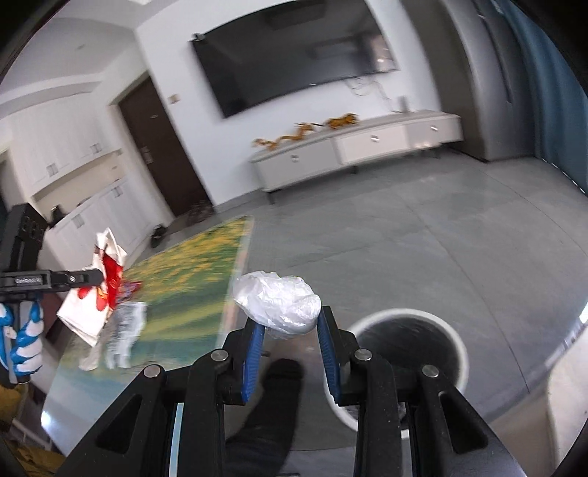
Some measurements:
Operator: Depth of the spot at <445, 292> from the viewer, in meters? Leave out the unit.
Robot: 0.640
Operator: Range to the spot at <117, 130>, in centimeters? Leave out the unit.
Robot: 191.1
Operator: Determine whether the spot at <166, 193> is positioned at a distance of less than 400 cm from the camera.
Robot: yes
